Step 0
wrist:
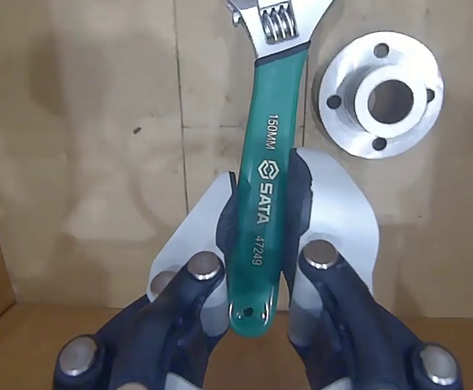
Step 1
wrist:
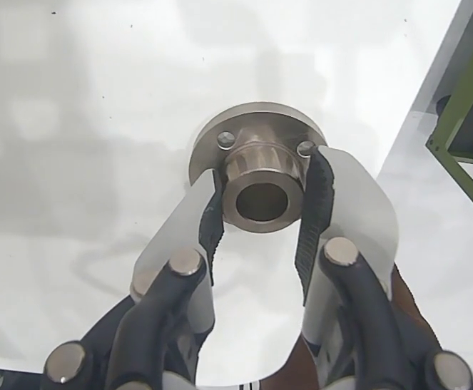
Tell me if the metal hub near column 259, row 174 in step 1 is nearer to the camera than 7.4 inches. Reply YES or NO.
YES
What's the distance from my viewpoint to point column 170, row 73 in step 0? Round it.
Looking through the camera, point column 170, row 73 in step 0 is about 6 inches away.
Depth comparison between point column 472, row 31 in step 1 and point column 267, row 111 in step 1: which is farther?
Between point column 472, row 31 in step 1 and point column 267, row 111 in step 1, the one lying at greater depth is point column 472, row 31 in step 1.
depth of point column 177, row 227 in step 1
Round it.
The range from the camera to point column 177, row 227 in step 1 is 4 inches.
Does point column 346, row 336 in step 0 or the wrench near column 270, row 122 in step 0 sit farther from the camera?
Depth comparison of point column 346, row 336 in step 0 and the wrench near column 270, row 122 in step 0: the farther is the wrench near column 270, row 122 in step 0.
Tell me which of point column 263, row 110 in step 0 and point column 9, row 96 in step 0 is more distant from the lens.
Out of point column 263, row 110 in step 0 and point column 9, row 96 in step 0, the one further from the camera is point column 9, row 96 in step 0.
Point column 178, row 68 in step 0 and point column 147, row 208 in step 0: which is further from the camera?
Comparing point column 178, row 68 in step 0 with point column 147, row 208 in step 0, the object at greater depth is point column 147, row 208 in step 0.
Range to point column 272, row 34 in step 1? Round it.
The photo places point column 272, row 34 in step 1 at a depth of 4 inches.
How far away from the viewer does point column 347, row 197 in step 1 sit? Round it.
Looking through the camera, point column 347, row 197 in step 1 is about 4 inches away.
